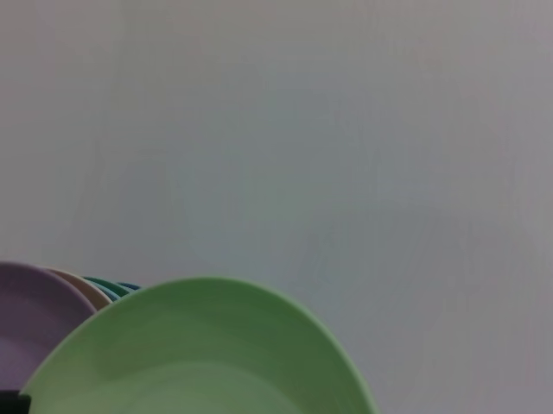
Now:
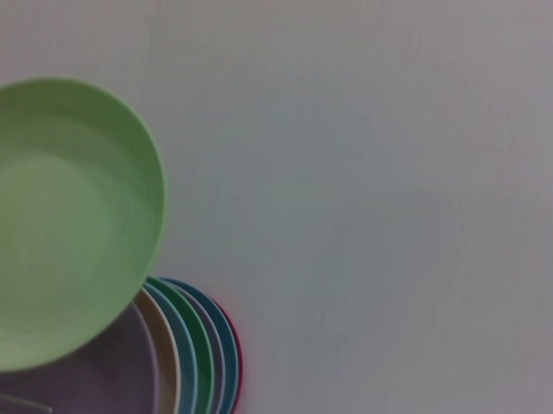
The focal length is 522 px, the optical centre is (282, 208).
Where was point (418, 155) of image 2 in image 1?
[396, 173]
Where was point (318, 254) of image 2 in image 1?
[289, 266]
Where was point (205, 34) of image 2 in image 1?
[184, 31]
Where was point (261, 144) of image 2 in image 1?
[237, 150]
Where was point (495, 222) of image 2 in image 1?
[467, 246]
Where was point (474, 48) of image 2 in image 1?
[457, 71]
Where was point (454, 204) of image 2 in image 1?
[429, 225]
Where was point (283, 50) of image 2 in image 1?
[266, 55]
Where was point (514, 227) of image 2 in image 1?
[485, 252]
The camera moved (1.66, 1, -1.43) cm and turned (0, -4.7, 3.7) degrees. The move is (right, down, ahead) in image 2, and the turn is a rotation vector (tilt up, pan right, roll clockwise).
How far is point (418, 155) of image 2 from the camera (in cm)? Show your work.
In image 1: (396, 173)
Lens distortion: small
Corrected for the turn = (396, 173) rotated by (0, 4.7, -3.7) degrees = (439, 163)
Shift in x = 439 - 418 = 21 px
Pixels from centre = 439 - 282 = 157 px
Depth = (focal length * move right - pixels from centre * move ahead) / shift = (522 * 1.66 - 157 * (-1.43)) / 21 = (866.52 - (-224.51)) / 21 = 1091.03 / 21 = 52.0 cm
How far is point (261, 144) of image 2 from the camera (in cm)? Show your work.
In image 1: (237, 150)
Lens distortion: small
Corrected for the turn = (237, 150) rotated by (0, 4.7, -3.7) degrees = (276, 152)
Shift in x = 276 - 261 = 15 px
Pixels from centre = 276 - 282 = -6 px
Depth = (focal length * move right - pixels from centre * move ahead) / shift = (522 * 1.66 - (-6) * (-1.43)) / 15 = (866.52 - 8.58) / 15 = 857.94 / 15 = 57.2 cm
